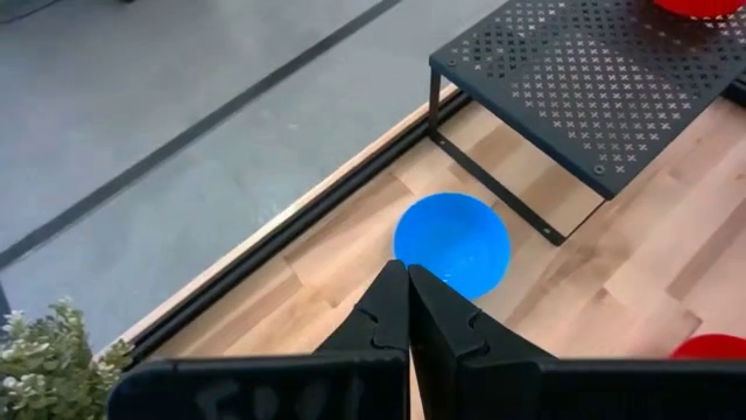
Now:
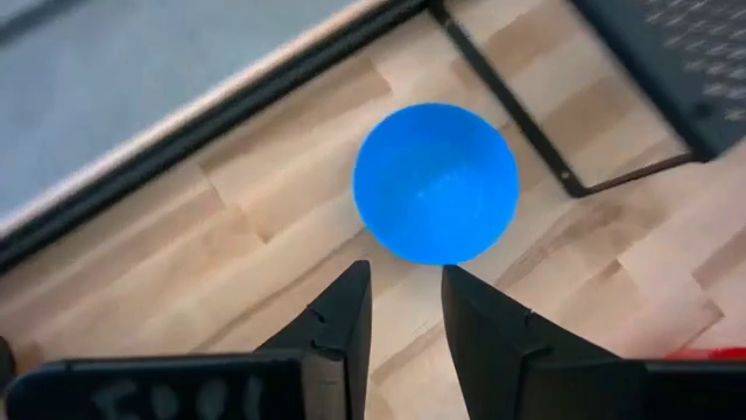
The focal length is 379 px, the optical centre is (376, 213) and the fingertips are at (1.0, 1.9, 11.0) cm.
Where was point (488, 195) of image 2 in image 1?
[491, 251]
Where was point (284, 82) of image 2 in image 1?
[335, 197]
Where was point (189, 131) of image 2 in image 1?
[275, 237]
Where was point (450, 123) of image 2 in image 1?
[454, 205]
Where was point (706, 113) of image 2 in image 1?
[603, 171]
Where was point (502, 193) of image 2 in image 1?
[499, 246]
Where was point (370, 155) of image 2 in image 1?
[402, 235]
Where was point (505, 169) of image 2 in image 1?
[497, 230]
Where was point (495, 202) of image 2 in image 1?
[496, 254]
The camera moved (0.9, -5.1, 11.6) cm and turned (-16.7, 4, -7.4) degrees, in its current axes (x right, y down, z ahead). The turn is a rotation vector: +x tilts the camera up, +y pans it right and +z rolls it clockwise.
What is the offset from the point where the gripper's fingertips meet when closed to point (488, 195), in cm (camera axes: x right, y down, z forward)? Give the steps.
In image 1: (491, 251)
Lens distortion: small
Corrected for the turn = (491, 251) rotated by (16.7, -4, 7.4) degrees = (465, 153)
Parallax in y = 153 - 195 = -42 px
Pixels from centre = 153 - 213 = -60 px
Depth = (focal length * move down - pixels from centre * move ahead) / parallax = (379 * (-5.1) - (-60) * 11.6) / (-42) = (-1932.9 - (-696)) / (-42) = -1236.9 / (-42) = 29.5 cm
Right of the camera = (x - centre x) * depth / focal length = (488 - 376) * 29.5 / 379 = 8.7 cm
Down from the camera = (y - centre y) * depth / focal length = (195 - 213) * 29.5 / 379 = -1.4 cm
From the fingertips = (right, down, depth) - fingertips = (8.7, -1.4, 29.5) - (1.0, 1.9, 11.0) = (7.7, -3.3, 18.5) cm
Would closing now pinch that exact spot? no
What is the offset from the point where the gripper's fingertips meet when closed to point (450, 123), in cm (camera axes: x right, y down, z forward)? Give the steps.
In image 1: (454, 205)
Lens distortion: small
Corrected for the turn = (454, 205) rotated by (16.7, -4, 7.4) degrees = (437, 101)
Parallax in y = 101 - 123 = -22 px
Pixels from centre = 101 - 213 = -112 px
Depth = (focal length * move down - pixels from centre * move ahead) / parallax = (379 * (-5.1) - (-112) * 11.6) / (-22) = (-1932.9 - (-1299.2)) / (-22) = -633.7 / (-22) = 28.8 cm
Right of the camera = (x - centre x) * depth / focal length = (450 - 376) * 28.8 / 379 = 5.6 cm
Down from the camera = (y - centre y) * depth / focal length = (123 - 213) * 28.8 / 379 = -6.8 cm
From the fingertips = (right, down, depth) - fingertips = (5.6, -6.8, 28.8) - (1.0, 1.9, 11.0) = (4.6, -8.7, 17.8) cm
Would closing now pinch that exact spot? no
